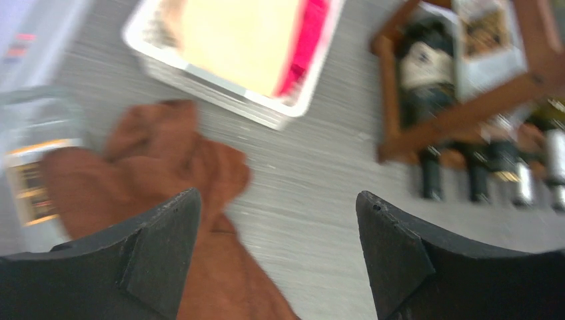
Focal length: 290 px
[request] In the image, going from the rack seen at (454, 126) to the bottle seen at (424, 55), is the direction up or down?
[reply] Up.
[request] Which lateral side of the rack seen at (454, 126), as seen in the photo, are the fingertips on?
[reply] Left.
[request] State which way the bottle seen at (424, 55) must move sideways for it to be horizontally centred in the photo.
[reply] Left.
